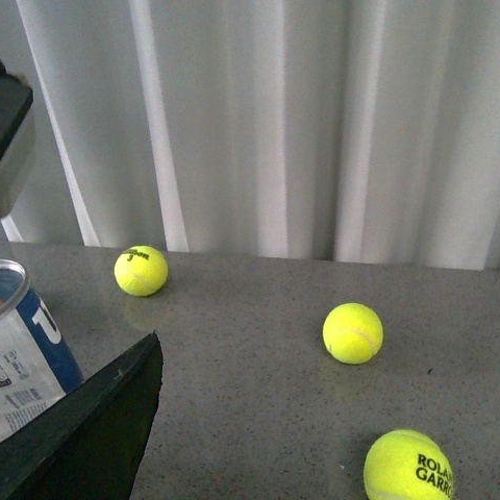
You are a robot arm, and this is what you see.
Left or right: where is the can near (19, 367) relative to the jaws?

Left

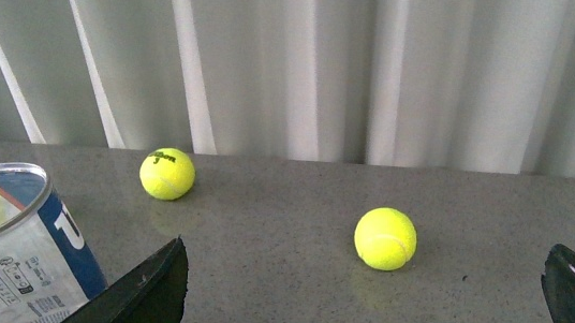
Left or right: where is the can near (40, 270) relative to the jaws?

Left

